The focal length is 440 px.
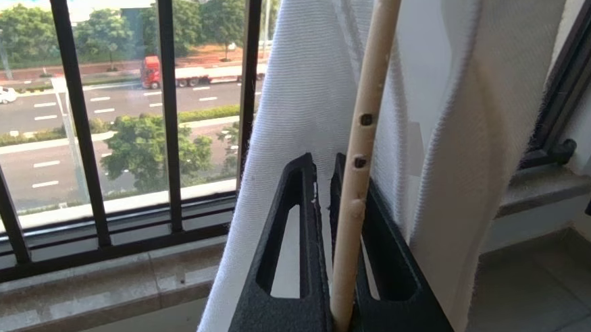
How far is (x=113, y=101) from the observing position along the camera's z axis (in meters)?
0.706

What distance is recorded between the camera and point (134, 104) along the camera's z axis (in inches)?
28.49

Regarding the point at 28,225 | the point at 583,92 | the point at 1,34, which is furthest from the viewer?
the point at 583,92

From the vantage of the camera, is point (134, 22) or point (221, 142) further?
point (221, 142)

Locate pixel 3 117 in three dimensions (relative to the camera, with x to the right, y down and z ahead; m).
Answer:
(-0.432, -0.073, 0.645)

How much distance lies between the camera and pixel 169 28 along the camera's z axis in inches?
26.47

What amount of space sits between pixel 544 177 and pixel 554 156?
0.067 m

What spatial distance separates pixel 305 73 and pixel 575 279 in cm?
139.6

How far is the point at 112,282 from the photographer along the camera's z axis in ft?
2.458

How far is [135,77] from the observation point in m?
0.700

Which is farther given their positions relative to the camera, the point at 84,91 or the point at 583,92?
the point at 583,92

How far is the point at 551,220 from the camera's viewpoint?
49.80 inches

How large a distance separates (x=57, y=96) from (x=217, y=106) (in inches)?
10.16

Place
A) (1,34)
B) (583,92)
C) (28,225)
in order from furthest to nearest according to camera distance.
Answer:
(583,92), (28,225), (1,34)

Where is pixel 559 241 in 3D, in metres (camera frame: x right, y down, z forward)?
(0.787, 0.227, 1.316)

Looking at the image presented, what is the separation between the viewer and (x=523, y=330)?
3.536 feet

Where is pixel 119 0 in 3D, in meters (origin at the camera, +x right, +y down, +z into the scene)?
(-0.247, -0.234, 0.627)

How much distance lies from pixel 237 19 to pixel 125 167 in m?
0.321

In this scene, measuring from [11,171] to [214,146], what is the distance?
337 mm

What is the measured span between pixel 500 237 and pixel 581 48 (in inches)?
20.24

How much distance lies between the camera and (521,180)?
1.191m

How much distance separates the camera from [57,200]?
74.7 cm
